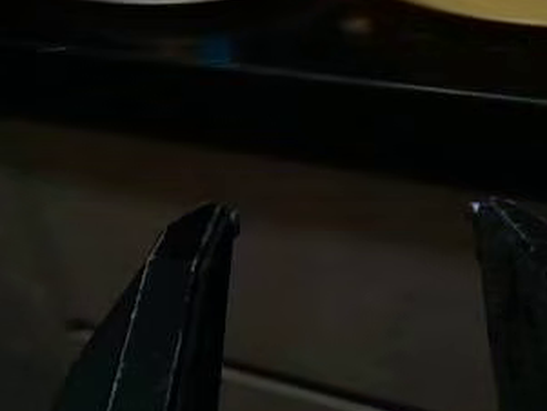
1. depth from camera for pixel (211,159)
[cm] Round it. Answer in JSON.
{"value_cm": 41}
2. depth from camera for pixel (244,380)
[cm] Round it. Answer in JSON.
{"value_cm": 53}
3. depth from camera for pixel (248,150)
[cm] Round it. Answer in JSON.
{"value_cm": 37}
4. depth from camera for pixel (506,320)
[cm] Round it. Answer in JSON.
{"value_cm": 10}
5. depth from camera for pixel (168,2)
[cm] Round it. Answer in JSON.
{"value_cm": 39}
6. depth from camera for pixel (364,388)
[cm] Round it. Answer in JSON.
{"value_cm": 48}
